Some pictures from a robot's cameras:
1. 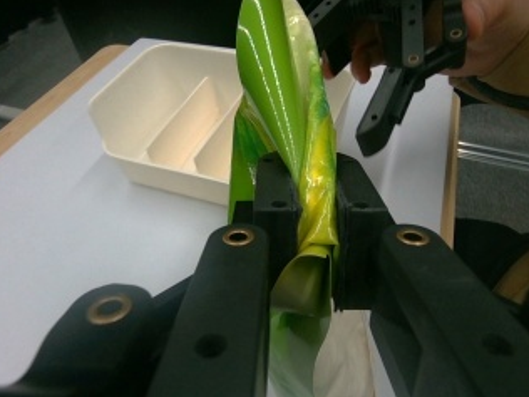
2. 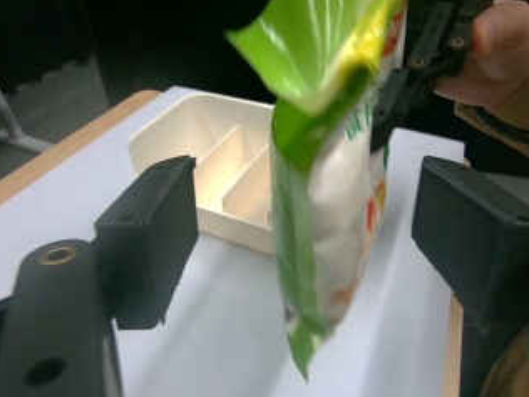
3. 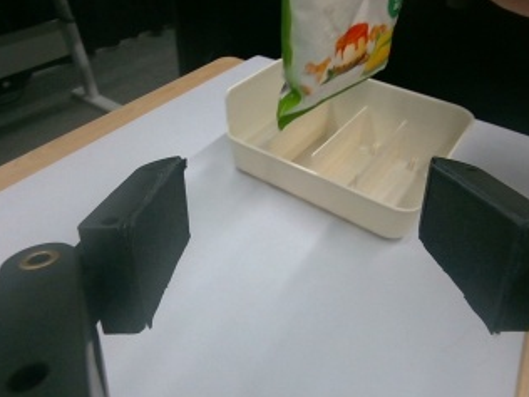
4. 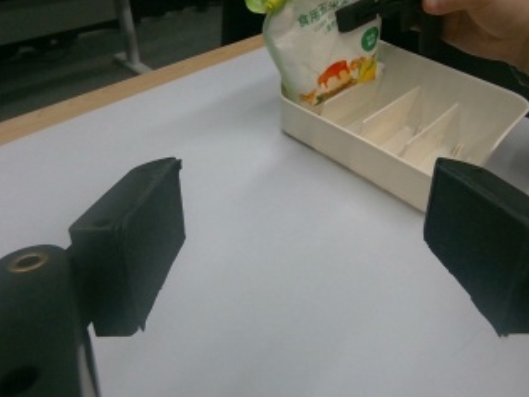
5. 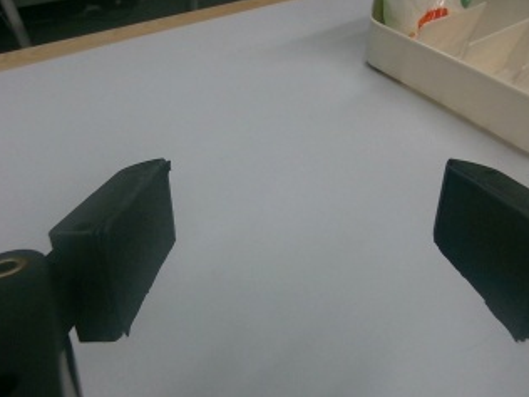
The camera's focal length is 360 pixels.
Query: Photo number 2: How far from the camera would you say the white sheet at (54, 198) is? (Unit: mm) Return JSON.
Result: {"answer_mm": 453}
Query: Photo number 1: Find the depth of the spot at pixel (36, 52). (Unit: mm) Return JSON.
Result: {"answer_mm": 1999}
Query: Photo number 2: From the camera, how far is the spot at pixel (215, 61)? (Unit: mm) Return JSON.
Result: {"answer_mm": 1274}
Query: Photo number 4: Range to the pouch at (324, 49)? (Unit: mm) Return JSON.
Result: {"answer_mm": 370}
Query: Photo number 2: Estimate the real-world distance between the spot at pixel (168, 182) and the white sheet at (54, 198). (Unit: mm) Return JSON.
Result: {"answer_mm": 428}
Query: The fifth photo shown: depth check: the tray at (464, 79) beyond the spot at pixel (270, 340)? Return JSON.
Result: {"answer": true}
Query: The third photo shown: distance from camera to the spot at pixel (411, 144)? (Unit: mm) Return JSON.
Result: {"answer_mm": 415}
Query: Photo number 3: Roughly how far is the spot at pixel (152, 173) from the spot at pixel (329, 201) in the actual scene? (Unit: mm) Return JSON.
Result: {"answer_mm": 283}
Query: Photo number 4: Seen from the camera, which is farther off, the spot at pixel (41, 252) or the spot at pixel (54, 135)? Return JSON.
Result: {"answer": "spot at pixel (54, 135)"}
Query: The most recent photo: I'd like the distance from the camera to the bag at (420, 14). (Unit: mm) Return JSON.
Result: {"answer_mm": 355}
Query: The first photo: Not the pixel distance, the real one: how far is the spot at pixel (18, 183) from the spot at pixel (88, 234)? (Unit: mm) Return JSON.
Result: {"answer_mm": 131}
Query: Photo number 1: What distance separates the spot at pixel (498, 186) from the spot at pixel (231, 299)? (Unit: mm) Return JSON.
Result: {"answer_mm": 1363}
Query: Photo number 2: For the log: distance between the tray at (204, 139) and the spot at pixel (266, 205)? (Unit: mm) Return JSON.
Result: {"answer_mm": 124}
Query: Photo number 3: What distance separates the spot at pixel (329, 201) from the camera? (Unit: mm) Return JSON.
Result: {"answer_mm": 362}
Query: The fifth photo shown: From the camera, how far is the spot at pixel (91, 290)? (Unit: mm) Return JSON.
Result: {"answer_mm": 74}
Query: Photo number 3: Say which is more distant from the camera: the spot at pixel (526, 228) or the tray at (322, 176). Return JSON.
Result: {"answer": "tray at (322, 176)"}
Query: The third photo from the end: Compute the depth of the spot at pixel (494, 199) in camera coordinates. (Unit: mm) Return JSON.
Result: {"answer_mm": 79}
